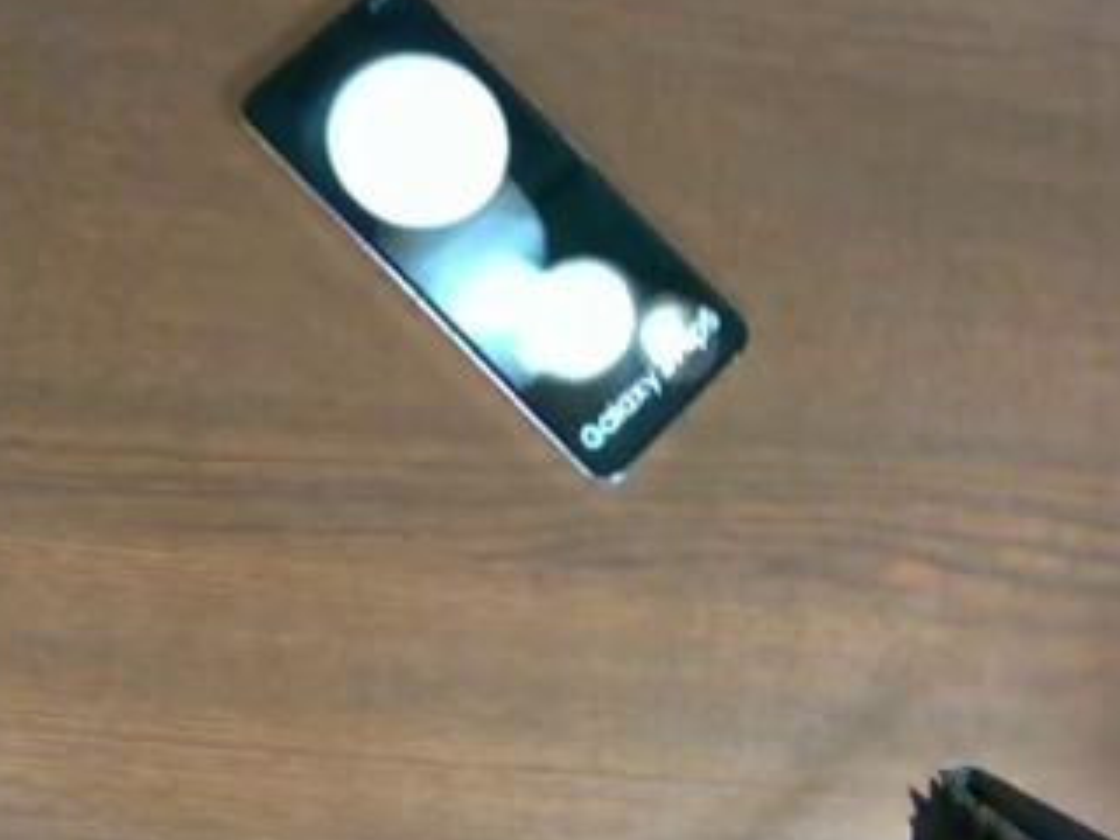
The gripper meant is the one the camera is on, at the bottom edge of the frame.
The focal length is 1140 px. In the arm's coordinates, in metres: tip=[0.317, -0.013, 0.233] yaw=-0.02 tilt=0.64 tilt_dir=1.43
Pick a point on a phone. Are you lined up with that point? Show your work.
Phone: pixel (498, 232)
Going straight down, the gripper lands at: (322, 679)
Offset right in the picture ≈ 0.051 m
Offset up in the picture ≈ 0.136 m
Picture right, in the arm's axes = (cos(yaw), sin(yaw)) = (cos(-0.02), sin(-0.02)) = (1.000, -0.020)
Picture up, in the arm's axes = (-sin(yaw), cos(yaw)) = (0.020, 1.000)
Move = offset right × picture right + offset up × picture up = 0.051 × (1.000, -0.020) + 0.136 × (0.020, 1.000) = (0.054, 0.135) m
Goal = tip + move = (0.317, -0.013) + (0.054, 0.135) = (0.371, 0.122) m
Length of the move = √(0.054² + 0.135²) = 0.145 m
Lined up (within 0.02 m)? 0.145 ≥ 0.02, so no
